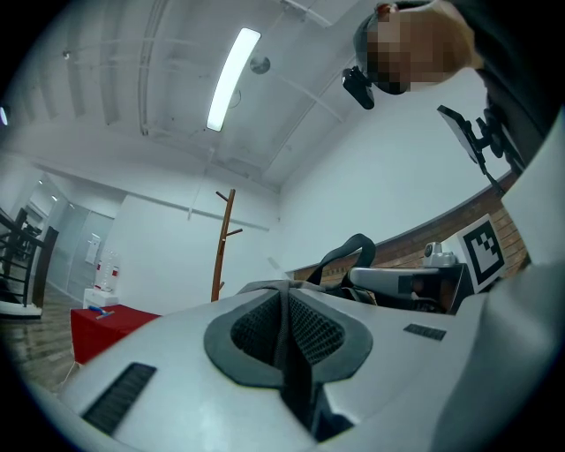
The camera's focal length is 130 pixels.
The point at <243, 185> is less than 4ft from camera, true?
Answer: no
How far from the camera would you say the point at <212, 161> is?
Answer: 6.9ft
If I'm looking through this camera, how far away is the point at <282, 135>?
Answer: 6.3ft
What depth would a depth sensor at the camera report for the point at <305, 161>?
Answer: 6.8ft
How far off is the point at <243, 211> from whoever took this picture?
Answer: 6.9ft
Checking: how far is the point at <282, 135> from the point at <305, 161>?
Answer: 1.9ft
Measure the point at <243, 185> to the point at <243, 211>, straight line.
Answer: 1.7ft
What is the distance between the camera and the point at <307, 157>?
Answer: 6.7ft
